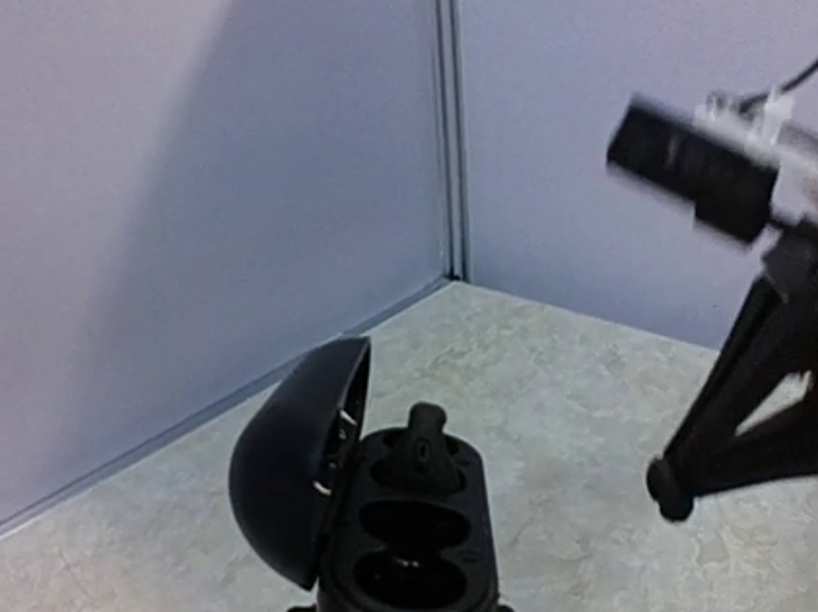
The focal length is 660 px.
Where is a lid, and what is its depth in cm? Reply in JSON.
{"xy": [292, 451], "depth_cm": 8.1}
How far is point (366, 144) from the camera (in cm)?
86.0
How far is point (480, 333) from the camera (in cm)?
85.2
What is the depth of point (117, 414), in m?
0.65
